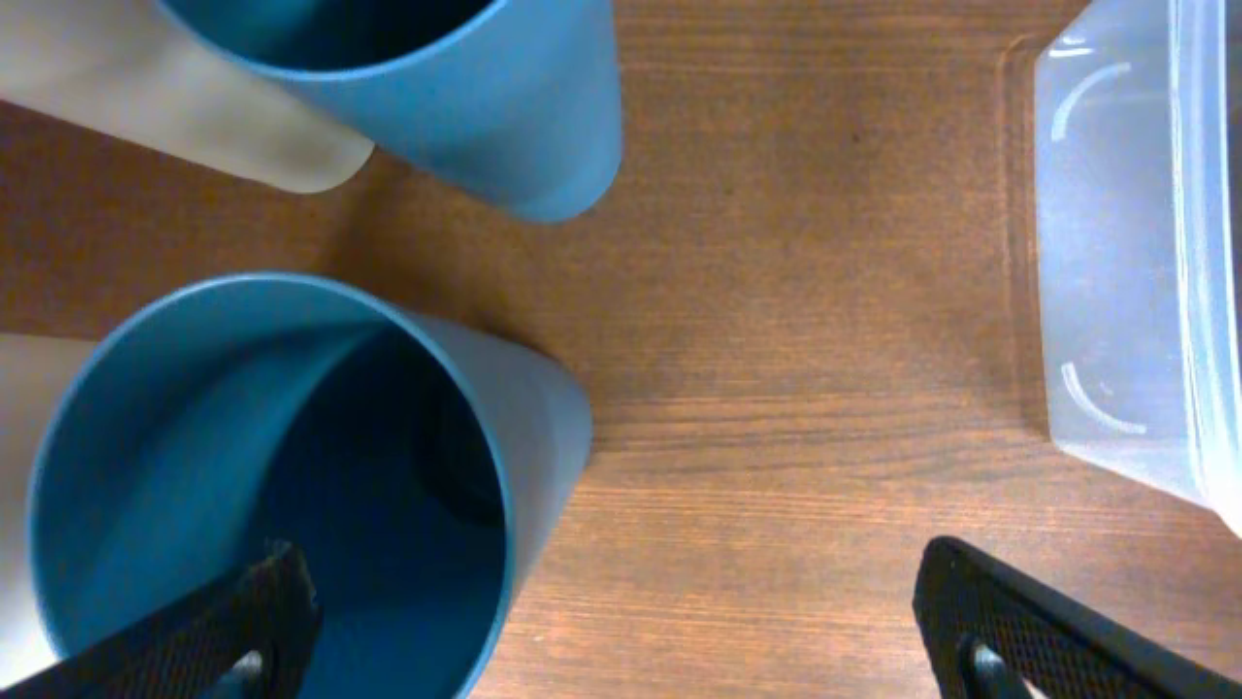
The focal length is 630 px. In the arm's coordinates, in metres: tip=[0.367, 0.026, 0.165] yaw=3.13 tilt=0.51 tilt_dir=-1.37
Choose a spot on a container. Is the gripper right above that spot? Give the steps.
Container: pixel (1136, 96)
Where the gripper would land: (667, 447)
Offset right in the image ≈ 0.137 m
Offset up in the image ≈ 0.112 m
Image right, in the arm's axes = (cos(yaw), sin(yaw)) = (cos(3.13), sin(3.13)) = (-1.000, 0.012)
Image up, in the arm's axes = (-sin(yaw), cos(yaw)) = (-0.012, -1.000)
Move = offset right · image right + offset up · image up = 0.137 · (-1.000, 0.012) + 0.112 · (-0.012, -1.000) = (-0.138, -0.110) m
Goal = tip + move = (0.367, 0.026) + (-0.138, -0.110) = (0.229, -0.084) m
Length of the move = √((-0.138)² + (-0.110)²) = 0.176 m
Lined up (within 0.02 m)? 0.176 ≥ 0.02, so no
